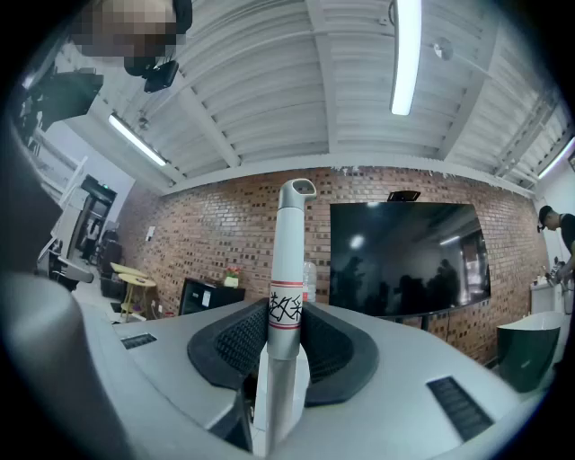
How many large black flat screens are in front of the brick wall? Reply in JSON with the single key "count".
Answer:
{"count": 1}
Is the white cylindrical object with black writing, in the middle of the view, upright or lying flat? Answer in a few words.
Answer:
Standing upright
Depth estimate for pixel 178,123, please. (Unit: metres) Format: JSON
Answer:
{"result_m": 1.50}
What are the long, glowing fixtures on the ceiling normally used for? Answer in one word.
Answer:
Lighting
What's farther from the viewpoint: pixel 246,240 or the spot seen at 288,261? Format: JSON
Answer:
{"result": "pixel 246,240"}
